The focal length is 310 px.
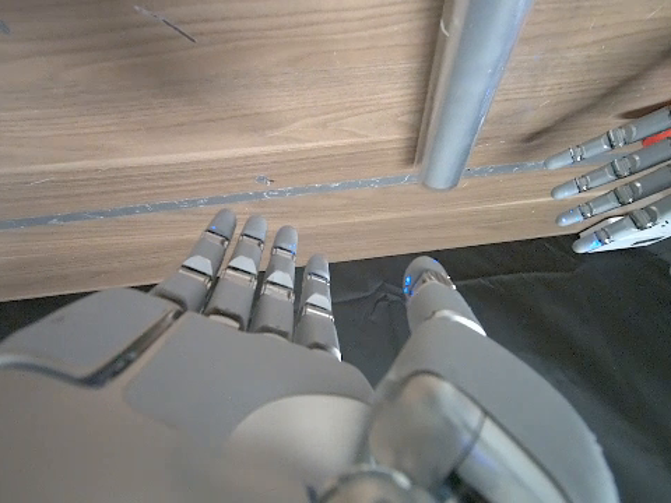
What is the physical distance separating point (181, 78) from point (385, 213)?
32.4cm

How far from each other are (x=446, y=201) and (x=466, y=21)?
0.979ft

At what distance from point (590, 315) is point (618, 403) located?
147 millimetres

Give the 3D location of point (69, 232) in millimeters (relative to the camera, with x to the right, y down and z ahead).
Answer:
(-347, -23, 372)

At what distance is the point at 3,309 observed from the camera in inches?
20.93

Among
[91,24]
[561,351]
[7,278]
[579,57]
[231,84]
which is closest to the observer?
[91,24]

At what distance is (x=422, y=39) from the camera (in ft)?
0.814

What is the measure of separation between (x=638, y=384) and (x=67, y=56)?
911mm

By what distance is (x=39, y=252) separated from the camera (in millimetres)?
395

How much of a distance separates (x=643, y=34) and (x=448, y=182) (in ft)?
0.579

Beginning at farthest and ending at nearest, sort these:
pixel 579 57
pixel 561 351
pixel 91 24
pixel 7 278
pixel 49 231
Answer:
pixel 561 351 → pixel 7 278 → pixel 49 231 → pixel 579 57 → pixel 91 24

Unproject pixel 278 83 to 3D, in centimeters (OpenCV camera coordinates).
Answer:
(-4.7, -12.5, 25.2)

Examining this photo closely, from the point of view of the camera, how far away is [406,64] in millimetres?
263

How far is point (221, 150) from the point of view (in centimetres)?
30.2

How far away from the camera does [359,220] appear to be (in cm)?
48.7

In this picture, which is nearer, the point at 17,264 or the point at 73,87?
the point at 73,87

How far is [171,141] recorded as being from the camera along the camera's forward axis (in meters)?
0.279

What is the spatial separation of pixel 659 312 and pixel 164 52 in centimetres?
91.0

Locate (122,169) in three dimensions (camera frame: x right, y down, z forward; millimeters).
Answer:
(-217, -77, 297)

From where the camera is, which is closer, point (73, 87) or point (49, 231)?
point (73, 87)

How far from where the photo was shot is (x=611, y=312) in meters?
0.663

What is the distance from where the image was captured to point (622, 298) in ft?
2.213

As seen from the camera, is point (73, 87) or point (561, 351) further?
point (561, 351)
